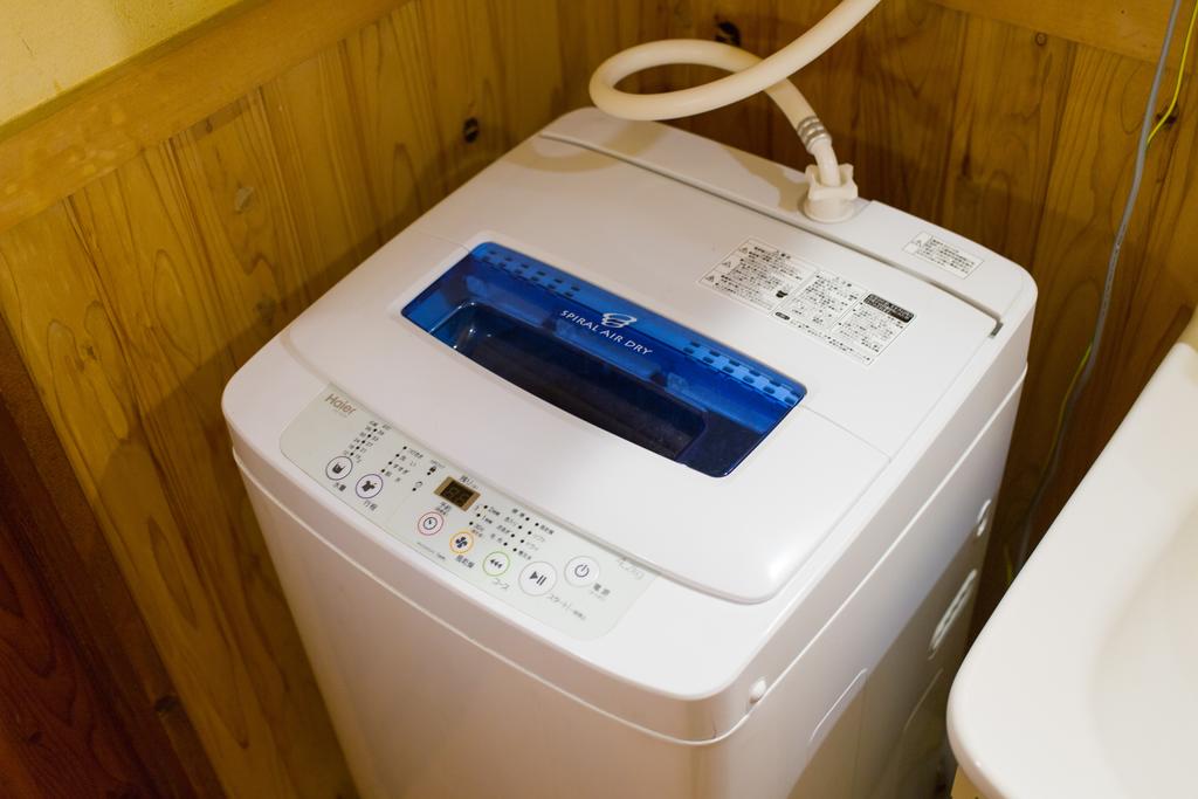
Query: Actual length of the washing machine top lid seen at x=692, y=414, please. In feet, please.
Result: 1.6 feet
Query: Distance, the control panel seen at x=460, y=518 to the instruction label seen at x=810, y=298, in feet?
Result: 1.1 feet
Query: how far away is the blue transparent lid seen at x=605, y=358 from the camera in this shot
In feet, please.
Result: 4.8 feet
